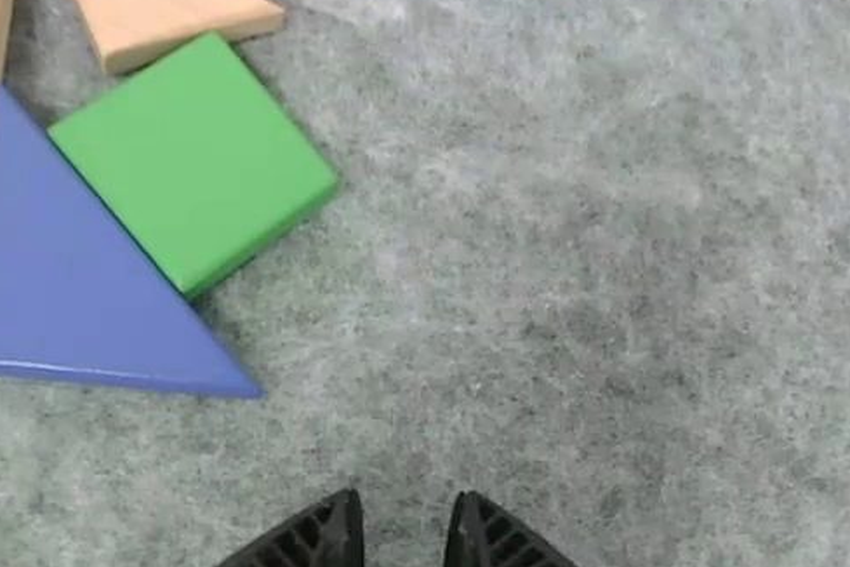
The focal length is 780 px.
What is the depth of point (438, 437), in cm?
15.1
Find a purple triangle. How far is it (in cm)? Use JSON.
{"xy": [68, 286], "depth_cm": 12.8}
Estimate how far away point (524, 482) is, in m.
0.15
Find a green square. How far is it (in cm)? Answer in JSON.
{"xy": [193, 157], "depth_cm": 13.7}
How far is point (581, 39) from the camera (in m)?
0.17
